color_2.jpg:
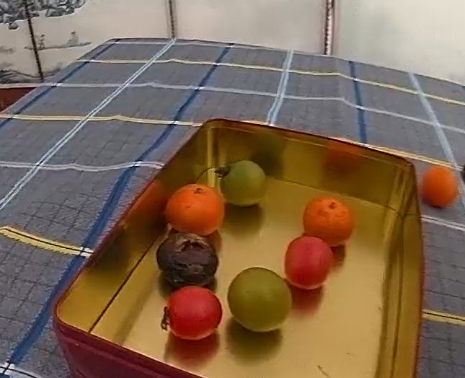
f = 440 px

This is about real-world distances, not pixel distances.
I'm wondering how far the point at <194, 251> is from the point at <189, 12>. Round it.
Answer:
109 cm
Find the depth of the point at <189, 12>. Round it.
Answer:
121 cm
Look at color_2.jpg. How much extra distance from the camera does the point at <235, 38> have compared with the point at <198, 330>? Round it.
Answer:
94 cm
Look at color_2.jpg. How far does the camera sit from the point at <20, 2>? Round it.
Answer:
128 cm
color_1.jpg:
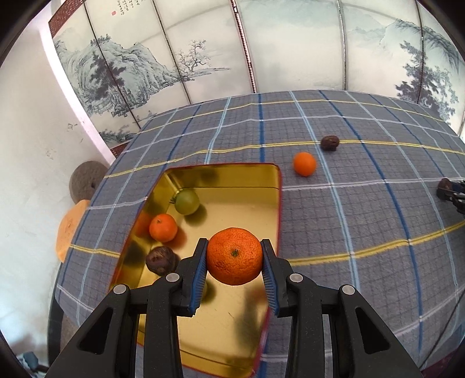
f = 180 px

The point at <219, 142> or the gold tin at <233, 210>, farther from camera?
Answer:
The point at <219, 142>
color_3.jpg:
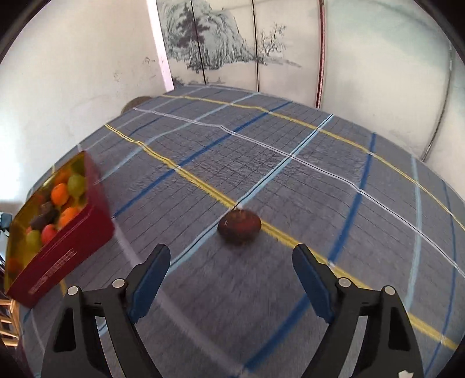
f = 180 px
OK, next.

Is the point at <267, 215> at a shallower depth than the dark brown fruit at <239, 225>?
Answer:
No
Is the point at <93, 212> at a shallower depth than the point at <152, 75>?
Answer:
Yes
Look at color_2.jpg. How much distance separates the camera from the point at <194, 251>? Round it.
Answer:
27 cm
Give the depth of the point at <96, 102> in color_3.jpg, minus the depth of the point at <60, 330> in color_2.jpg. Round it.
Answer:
87 cm
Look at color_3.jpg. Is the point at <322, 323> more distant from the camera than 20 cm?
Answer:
No
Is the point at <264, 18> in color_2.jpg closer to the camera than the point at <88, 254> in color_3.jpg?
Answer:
No
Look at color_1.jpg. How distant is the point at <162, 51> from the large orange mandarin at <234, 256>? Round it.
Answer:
123 cm
